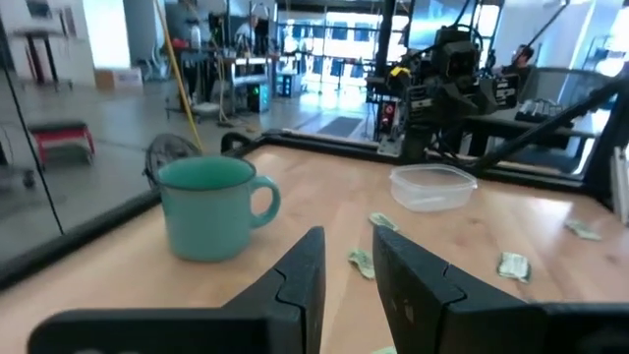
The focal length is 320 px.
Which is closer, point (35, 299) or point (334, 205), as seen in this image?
point (35, 299)

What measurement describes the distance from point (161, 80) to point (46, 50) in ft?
4.830

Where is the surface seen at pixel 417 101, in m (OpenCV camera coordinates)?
(0.169, -0.131, 0.535)

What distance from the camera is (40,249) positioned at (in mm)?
329

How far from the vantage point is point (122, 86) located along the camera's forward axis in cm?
508.8

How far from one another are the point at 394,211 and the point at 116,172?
8.633ft

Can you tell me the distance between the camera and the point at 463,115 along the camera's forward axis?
0.489 m

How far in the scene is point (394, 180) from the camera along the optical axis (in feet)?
1.770

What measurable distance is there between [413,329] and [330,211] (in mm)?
428

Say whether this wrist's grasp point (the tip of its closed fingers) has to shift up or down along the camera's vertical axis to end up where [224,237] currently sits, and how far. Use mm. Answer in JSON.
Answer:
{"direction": "down", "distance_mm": 45}

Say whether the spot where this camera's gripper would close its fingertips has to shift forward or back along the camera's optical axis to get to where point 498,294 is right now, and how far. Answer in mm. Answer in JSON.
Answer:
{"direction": "back", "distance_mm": 49}

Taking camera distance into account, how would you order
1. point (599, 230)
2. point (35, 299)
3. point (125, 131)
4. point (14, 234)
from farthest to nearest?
point (125, 131)
point (14, 234)
point (599, 230)
point (35, 299)

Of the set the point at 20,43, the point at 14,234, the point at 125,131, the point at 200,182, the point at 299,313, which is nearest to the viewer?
the point at 299,313

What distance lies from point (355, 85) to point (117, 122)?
313.1 centimetres

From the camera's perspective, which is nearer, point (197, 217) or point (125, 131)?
point (197, 217)

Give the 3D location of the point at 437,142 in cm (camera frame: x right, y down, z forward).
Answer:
(28.3, -8.8, 74.4)

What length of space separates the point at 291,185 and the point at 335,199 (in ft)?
0.301

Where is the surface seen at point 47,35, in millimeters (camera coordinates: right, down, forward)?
(-3614, -1930, 4227)

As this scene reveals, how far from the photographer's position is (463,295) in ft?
0.200

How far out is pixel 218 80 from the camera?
14.630ft

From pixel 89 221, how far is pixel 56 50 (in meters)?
5.477

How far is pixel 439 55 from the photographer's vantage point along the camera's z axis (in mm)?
567

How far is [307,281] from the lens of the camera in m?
0.067

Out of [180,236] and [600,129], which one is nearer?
[180,236]

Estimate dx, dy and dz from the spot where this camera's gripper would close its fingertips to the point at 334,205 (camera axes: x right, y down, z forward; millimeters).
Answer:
(19, 22, 416)

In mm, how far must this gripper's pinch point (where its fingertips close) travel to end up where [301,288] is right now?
47

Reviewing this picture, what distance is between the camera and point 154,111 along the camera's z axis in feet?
14.587
